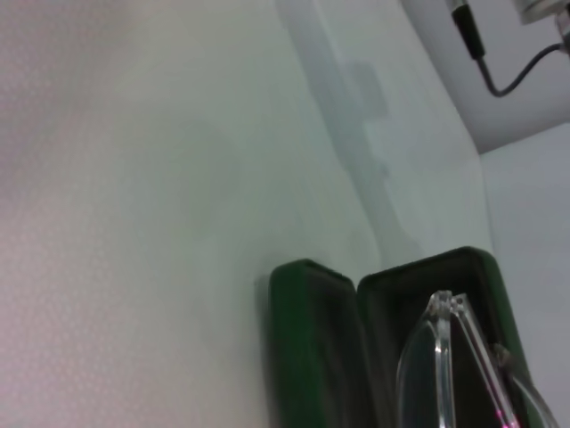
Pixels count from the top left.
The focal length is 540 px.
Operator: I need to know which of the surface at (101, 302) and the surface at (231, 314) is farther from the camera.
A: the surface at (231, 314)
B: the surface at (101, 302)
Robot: A
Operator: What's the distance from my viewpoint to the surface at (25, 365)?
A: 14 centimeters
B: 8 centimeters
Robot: A
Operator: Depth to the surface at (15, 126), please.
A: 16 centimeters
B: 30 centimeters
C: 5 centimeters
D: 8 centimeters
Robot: A
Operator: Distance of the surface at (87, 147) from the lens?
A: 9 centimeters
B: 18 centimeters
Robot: B
